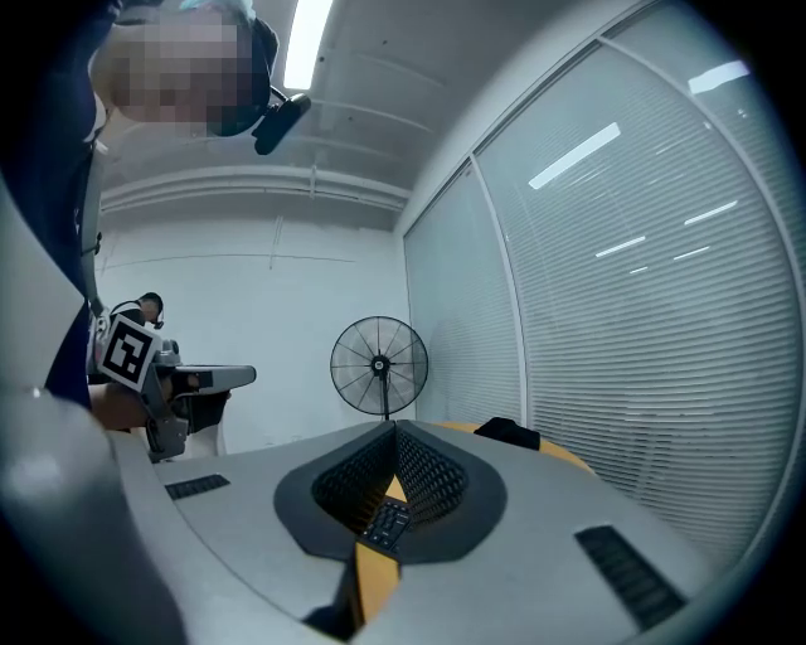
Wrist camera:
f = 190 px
Question: Which is further off, the black cloth at (499, 428) or the fan at (379, 359)?
Answer: the fan

Question: How wide does the fan at (379, 359) measure?
Answer: approx. 0.736 meters

Question: If you stretched a string from the black cloth at (499, 428) straight to the fan at (379, 359), how long would it be?
Answer: approx. 1.021 meters

